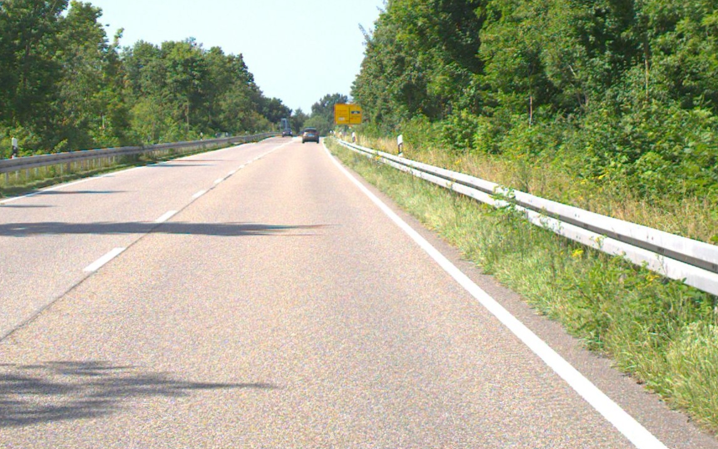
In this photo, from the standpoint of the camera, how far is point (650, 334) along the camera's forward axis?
1367cm

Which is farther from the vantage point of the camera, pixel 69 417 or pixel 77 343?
pixel 77 343

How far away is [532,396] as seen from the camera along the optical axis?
12105 mm

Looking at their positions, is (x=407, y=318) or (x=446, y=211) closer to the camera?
(x=407, y=318)

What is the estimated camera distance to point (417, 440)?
1044 cm

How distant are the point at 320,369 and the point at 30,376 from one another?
1.82 meters

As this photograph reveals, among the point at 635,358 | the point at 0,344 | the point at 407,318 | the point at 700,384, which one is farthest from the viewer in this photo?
the point at 407,318

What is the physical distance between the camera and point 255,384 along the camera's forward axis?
1260cm

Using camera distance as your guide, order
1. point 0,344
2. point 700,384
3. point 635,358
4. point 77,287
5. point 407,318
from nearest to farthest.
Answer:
point 700,384, point 635,358, point 0,344, point 407,318, point 77,287

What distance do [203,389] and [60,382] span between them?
92cm

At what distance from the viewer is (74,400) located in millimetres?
11851

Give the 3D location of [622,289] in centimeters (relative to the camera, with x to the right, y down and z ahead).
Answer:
(190, 46, 1558)

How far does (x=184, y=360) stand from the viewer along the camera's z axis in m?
13.9

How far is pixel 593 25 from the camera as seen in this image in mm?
45256

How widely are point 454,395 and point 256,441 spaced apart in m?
2.10

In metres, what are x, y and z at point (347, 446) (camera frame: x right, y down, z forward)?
(-0.05, 1.05, 10.32)

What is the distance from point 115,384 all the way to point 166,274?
9102 millimetres

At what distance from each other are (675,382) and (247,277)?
32.2 ft

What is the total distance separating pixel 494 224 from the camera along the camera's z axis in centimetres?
2678

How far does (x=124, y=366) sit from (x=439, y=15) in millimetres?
61323

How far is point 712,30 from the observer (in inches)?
1658

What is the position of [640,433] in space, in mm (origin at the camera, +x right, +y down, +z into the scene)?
(1389, 1025, 10683)
